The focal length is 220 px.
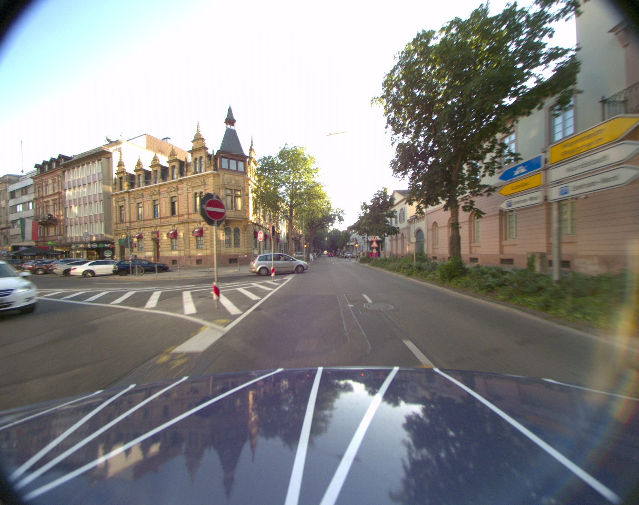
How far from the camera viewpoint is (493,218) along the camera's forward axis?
15.1 metres

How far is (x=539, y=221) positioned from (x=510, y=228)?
2536 millimetres

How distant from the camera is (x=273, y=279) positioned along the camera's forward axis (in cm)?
1392

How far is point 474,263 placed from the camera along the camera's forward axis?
17222 mm

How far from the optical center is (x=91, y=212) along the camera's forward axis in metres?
32.5

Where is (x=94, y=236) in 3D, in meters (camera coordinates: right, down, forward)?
(-31.95, -2.61, 31.72)

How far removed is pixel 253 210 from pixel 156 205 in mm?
12243

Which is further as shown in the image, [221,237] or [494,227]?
[221,237]

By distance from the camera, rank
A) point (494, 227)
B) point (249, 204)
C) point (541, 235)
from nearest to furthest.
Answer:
point (541, 235), point (494, 227), point (249, 204)

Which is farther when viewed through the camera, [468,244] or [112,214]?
[112,214]

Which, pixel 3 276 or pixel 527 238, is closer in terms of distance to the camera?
pixel 3 276

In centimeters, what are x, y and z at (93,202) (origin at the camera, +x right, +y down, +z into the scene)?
(-3209, -743, 3171)

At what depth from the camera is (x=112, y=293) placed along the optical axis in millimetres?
10732

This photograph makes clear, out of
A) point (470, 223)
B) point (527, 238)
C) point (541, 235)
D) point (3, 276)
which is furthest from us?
point (470, 223)

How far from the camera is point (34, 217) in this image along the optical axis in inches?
1641

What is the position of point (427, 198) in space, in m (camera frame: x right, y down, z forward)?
(5.16, -2.72, 10.80)

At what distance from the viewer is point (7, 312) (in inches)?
230

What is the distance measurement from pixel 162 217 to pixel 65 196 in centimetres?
2282

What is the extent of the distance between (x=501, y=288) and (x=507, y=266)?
8.42 meters

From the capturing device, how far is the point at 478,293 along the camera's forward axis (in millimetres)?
7634

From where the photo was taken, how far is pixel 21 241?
44383mm

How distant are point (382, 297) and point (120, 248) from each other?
37358mm

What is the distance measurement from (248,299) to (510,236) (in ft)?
53.5
